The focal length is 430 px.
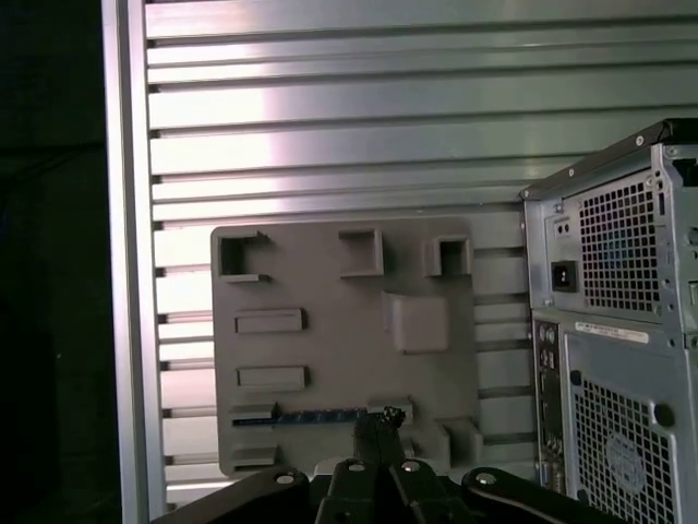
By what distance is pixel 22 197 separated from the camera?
1.175 m

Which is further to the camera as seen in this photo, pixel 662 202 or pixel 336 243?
pixel 336 243

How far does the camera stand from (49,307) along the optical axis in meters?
1.163

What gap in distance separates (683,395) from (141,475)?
386 mm

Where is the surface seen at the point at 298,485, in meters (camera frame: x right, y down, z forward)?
(-0.012, 0.053, 0.105)

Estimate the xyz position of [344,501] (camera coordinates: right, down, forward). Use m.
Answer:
(-0.001, 0.051, 0.094)

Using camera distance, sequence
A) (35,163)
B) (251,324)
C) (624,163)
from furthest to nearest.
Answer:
1. (35,163)
2. (251,324)
3. (624,163)

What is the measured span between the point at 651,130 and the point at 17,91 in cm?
151.7

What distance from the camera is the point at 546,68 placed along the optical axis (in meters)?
0.377

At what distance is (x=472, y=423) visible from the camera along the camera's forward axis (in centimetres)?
36.0

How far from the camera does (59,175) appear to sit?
117.7 cm

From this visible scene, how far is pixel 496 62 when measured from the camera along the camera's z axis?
1.232 ft

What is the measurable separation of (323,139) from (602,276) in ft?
0.786

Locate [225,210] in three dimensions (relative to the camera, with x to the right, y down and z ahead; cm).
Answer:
(-10.5, -4.9, 37.0)

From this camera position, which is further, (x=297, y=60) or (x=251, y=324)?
(x=297, y=60)

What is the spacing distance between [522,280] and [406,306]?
0.624 ft

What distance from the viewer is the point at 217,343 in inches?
14.09

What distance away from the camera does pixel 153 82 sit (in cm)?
37.3

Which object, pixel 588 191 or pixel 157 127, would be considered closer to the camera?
pixel 588 191

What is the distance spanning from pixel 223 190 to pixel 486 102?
0.241 meters

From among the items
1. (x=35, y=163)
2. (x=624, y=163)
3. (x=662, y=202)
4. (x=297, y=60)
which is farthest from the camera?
(x=35, y=163)

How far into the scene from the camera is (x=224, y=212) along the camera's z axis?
370mm

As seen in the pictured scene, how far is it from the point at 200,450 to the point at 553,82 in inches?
17.32
